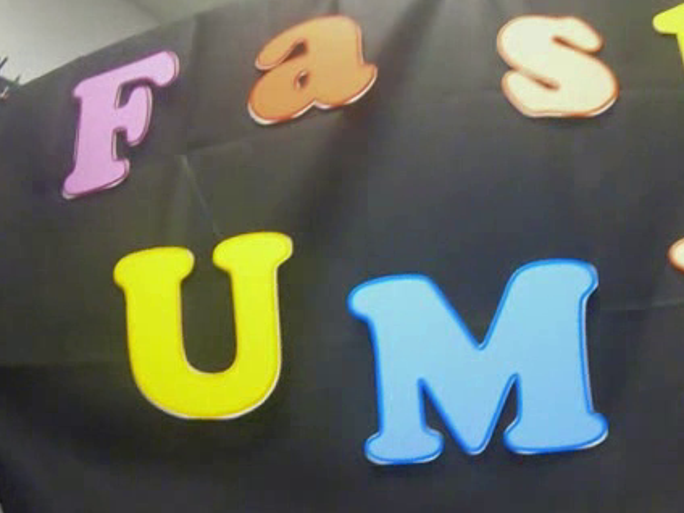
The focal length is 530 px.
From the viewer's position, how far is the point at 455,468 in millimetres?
715

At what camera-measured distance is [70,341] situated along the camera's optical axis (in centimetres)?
99.2

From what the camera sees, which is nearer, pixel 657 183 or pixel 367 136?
pixel 657 183

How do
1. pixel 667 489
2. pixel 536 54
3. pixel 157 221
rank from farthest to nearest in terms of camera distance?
pixel 157 221 > pixel 536 54 > pixel 667 489

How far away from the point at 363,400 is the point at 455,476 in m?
0.195

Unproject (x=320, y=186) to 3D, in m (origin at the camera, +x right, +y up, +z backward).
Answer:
(-0.038, 0.137, -0.893)

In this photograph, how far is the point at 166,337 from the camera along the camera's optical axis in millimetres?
916

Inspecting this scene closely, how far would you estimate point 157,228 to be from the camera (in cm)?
98.3

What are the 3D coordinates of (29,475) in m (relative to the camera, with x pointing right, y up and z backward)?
(-0.738, -0.521, -0.962)

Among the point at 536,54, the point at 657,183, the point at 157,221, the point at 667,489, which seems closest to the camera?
the point at 667,489

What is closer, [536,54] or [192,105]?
[536,54]

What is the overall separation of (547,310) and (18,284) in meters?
1.123

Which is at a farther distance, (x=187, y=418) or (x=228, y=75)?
(x=228, y=75)

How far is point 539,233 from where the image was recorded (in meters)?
0.759

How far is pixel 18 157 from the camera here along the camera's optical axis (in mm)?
1212

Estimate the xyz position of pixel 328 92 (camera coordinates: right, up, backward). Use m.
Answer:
(-0.032, 0.350, -0.945)

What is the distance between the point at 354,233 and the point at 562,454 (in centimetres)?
50.8

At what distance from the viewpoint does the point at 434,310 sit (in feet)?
2.559

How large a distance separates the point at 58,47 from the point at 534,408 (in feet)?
7.082

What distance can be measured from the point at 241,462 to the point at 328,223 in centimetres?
48.2

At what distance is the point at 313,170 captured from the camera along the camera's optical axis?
2.968 feet

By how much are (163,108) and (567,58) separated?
798mm

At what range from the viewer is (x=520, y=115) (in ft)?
2.665
